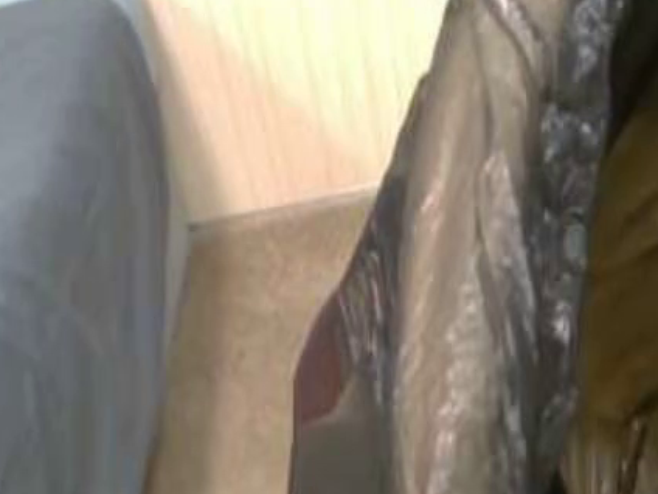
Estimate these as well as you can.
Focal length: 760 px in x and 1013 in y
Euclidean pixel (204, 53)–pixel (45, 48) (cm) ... 22.2
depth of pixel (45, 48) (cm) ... 68.0
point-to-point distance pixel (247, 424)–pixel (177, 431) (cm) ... 7.6
